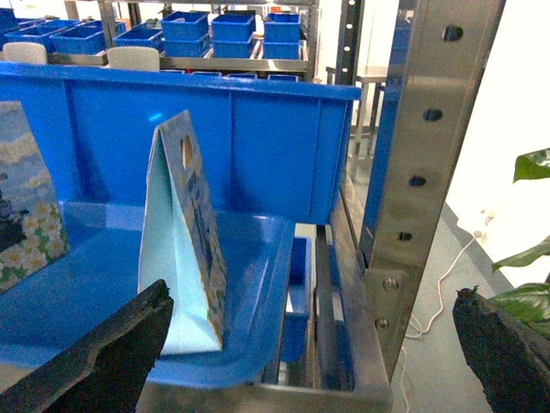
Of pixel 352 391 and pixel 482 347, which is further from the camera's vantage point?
pixel 352 391

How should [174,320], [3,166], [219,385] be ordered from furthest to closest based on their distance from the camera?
[3,166] → [174,320] → [219,385]

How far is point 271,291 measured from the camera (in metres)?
0.27

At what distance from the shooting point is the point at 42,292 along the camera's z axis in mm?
299

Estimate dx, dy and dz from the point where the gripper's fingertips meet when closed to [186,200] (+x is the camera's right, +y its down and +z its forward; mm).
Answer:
(-69, -31, 117)

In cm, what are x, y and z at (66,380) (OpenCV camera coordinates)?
(-4.0, 3.1, 6.4)

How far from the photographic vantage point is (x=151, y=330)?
86mm

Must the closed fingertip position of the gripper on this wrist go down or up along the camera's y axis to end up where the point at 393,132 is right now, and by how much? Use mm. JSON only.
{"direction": "up", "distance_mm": 78}

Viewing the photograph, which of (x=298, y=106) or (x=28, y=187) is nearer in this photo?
(x=28, y=187)

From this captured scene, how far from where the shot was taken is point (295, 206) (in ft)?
1.40

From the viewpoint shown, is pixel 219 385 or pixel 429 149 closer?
pixel 219 385

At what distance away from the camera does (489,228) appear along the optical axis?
1.58m

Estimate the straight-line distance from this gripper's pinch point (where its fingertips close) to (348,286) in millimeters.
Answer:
194

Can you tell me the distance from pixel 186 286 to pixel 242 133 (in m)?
0.22

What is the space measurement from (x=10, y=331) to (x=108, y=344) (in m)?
0.26

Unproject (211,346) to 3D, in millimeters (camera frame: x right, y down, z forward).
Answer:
(-49, 93, 239)

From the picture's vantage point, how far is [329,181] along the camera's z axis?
415 mm

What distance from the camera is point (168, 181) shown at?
202 millimetres

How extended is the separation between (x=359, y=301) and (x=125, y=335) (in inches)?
8.53

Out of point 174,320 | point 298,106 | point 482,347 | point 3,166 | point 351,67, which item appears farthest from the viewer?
point 351,67

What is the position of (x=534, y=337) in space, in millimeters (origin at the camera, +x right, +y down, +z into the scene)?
(55, 27, 74)

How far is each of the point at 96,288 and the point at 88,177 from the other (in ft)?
0.59

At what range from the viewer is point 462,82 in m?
0.22

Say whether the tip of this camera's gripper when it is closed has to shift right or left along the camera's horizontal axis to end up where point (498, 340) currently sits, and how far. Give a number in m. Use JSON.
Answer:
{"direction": "right", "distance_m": 0.042}

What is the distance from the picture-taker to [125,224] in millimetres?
422

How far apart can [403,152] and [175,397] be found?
214 millimetres

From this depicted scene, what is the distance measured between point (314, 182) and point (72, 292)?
0.27 meters
